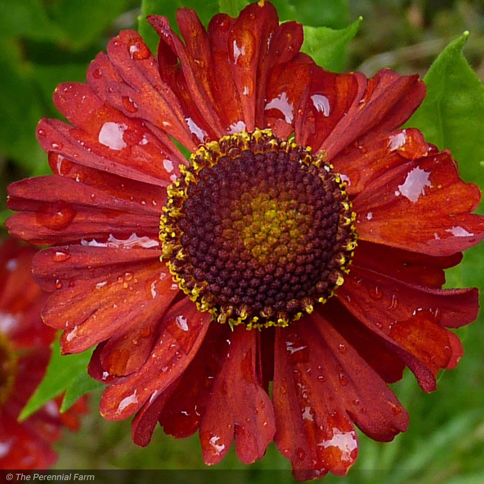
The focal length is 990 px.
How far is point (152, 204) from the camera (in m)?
0.106
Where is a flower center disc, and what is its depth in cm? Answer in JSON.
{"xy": [257, 229], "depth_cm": 9.8}
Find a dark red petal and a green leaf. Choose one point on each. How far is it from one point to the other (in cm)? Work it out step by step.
Dark red petal: at (327, 400), depth: about 10.3 cm
Green leaf: at (57, 378), depth: about 12.2 cm
Offset across the image: about 3.2 cm
Depth offset = 12.2 - 10.3 = 1.9 cm
Distance = sqrt(offset across the image^2 + depth offset^2) = sqrt(3.2^2 + 1.9^2) = 3.7 cm
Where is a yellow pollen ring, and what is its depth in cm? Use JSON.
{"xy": [255, 229], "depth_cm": 9.8}
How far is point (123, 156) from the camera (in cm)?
10.5
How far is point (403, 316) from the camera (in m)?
0.102
